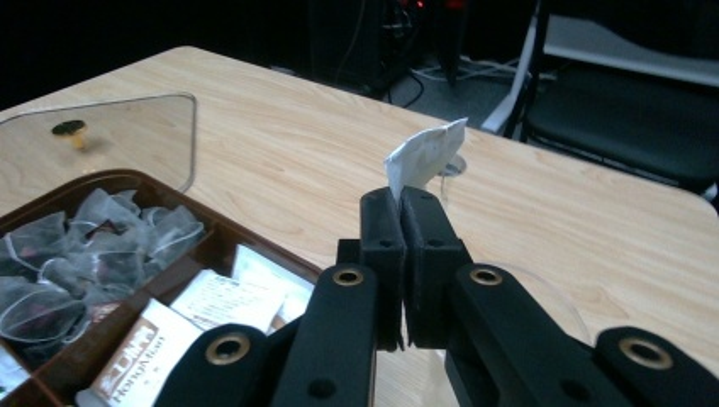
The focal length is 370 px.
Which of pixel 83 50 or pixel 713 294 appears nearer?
pixel 713 294

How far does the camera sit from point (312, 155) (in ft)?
1.371

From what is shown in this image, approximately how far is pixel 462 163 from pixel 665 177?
557 mm

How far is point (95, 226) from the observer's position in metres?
0.255

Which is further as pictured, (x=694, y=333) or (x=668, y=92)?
(x=668, y=92)

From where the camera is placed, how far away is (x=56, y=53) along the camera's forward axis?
0.824m

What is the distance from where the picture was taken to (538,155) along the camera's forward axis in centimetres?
41.7

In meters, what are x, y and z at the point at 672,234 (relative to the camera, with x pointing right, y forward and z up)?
(0.280, 0.326, -0.028)

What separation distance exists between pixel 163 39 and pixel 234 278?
3.395 feet

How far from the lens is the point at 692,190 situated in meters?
0.699

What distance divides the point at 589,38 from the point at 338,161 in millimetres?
1477

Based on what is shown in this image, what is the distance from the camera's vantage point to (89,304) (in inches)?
8.97

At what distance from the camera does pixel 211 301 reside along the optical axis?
23.8 cm

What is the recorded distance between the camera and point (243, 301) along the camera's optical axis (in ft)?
0.778

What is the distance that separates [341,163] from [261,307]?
20.8 centimetres

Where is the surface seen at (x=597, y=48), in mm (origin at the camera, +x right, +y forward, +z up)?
(918, 1405, 595)

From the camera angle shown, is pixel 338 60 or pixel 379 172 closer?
pixel 379 172
